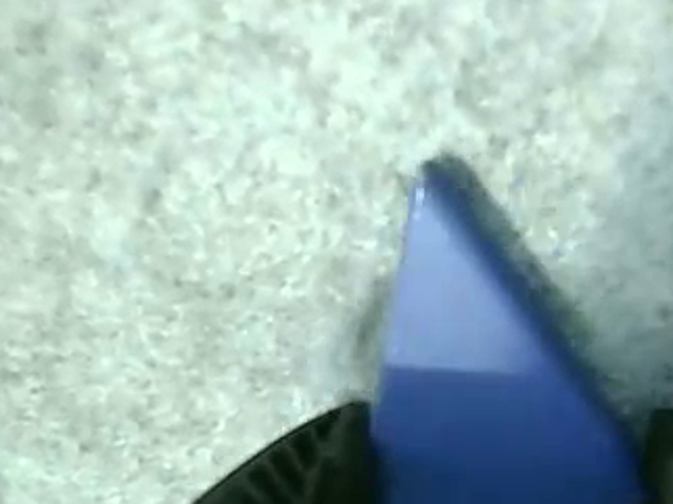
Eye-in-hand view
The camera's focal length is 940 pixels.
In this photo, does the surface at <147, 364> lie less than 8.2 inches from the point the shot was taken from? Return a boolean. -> true
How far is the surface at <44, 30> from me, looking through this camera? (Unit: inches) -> roughly 4.3 inches
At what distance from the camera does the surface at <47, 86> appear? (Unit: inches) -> roughly 4.4 inches
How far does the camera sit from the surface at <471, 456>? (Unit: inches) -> roughly 4.3 inches
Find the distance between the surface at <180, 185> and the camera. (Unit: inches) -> roughly 4.5 inches
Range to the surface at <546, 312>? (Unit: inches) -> roughly 4.3 inches
